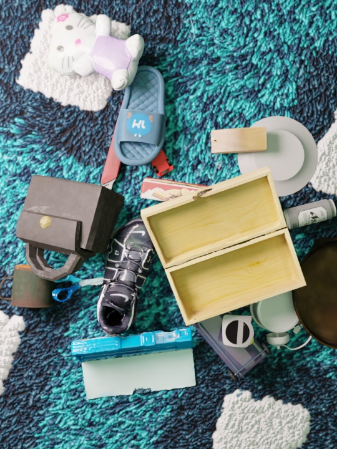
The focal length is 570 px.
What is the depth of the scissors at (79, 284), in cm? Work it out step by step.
Opposite edges: (54, 300), (103, 277)
Real size parallel to the image plane ~ 11.2 cm
Size in the image = sqrt((103 - 54)**2 + (300 - 277)**2) = 54 px
Depth = focal length * real size / size in the image = 570 * 11.2 / 54 = 118.2 cm
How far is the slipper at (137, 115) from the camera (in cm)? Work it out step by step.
Opposite edges: (144, 65), (137, 165)
Real size parallel to the image plane ~ 20.5 cm
Size in the image = sqrt((144 - 137)**2 + (165 - 65)**2) = 100 px
Depth = focal length * real size / size in the image = 570 * 20.5 / 100 = 116.8 cm
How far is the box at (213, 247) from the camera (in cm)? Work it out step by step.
Opposite edges: (162, 265), (286, 224)
Real size parallel to the image plane ~ 24.9 cm
Size in the image = sqrt((286 - 162)**2 + (265 - 224)**2) = 131 px
Depth = focal length * real size / size in the image = 570 * 24.9 / 131 = 108.3 cm
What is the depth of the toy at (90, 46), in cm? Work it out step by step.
Opposite edges: (50, 30), (141, 56)
Real size parallel to the image plane ~ 19.2 cm
Size in the image = sqrt((141 - 50)**2 + (56 - 30)**2) = 95 px
Depth = focal length * real size / size in the image = 570 * 19.2 / 95 = 115.2 cm
